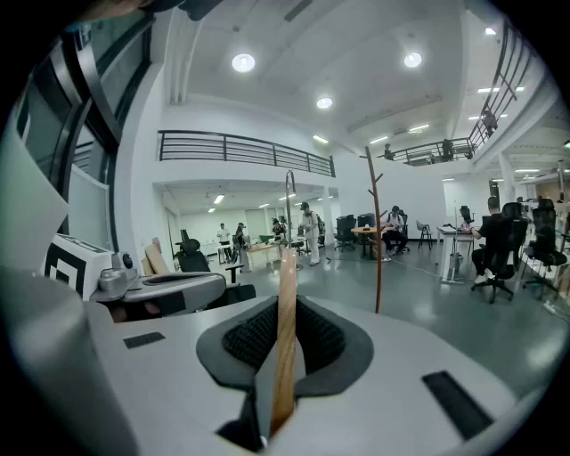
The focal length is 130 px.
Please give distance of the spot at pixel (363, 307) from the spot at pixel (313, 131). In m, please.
It comes to 7.22 meters.
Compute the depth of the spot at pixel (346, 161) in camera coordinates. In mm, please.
About 5261 millimeters from the camera.
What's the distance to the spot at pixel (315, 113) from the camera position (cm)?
494 centimeters from the camera.
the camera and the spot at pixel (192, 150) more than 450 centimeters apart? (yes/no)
no
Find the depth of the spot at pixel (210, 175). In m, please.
The camera is 3.00 meters from the spot at pixel (210, 175).
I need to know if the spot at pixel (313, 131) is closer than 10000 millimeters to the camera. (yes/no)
yes
